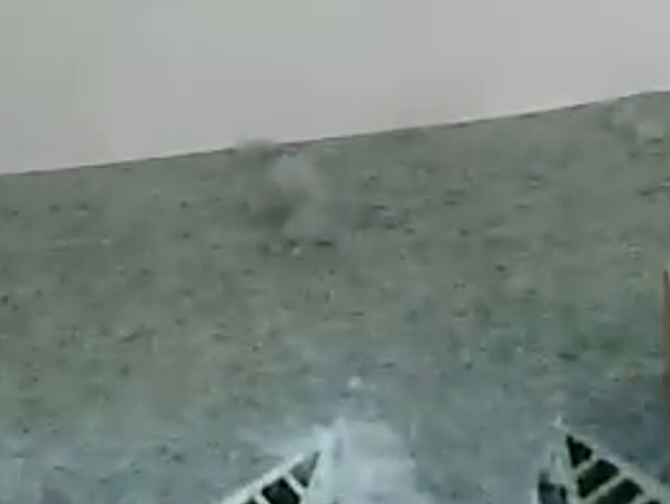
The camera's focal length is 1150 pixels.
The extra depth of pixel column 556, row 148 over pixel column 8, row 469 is 11 cm.
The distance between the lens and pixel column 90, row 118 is 48 cm.
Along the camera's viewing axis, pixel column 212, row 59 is 47 cm out.
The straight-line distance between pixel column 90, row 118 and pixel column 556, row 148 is 19 cm.
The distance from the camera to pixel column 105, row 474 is 34 cm.
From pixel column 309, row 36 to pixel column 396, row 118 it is 5 cm.
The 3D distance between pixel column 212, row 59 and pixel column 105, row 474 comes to 19 cm.
